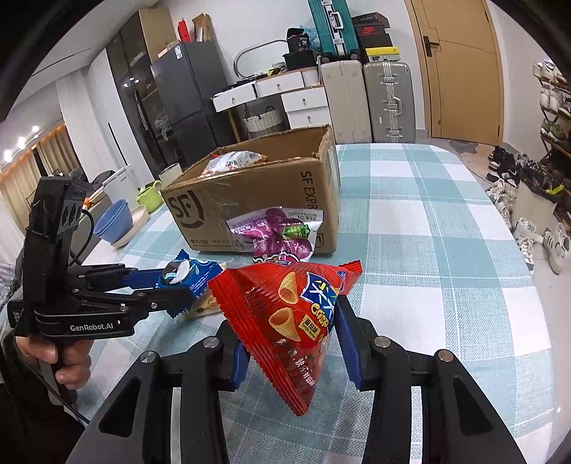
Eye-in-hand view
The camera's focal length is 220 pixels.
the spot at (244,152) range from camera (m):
0.30
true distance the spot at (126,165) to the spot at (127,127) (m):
0.75
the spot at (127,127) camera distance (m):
2.31
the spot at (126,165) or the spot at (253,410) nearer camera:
spot at (253,410)
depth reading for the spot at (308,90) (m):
1.59
